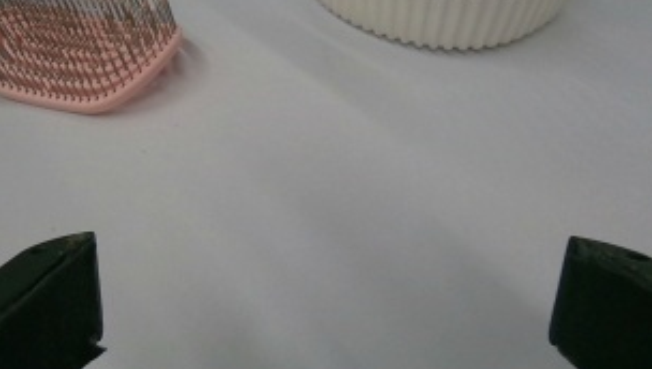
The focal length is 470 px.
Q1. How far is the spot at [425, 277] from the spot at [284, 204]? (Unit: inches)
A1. ~2.4 in

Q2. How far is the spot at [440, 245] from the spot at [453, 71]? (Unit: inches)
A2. ~4.0 in

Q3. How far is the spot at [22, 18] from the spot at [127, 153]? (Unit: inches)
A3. ~4.6 in

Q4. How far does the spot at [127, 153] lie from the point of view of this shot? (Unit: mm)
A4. I'd estimate 206 mm.

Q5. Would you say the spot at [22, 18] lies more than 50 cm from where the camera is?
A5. No

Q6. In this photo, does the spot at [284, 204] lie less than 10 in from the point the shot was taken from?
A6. Yes

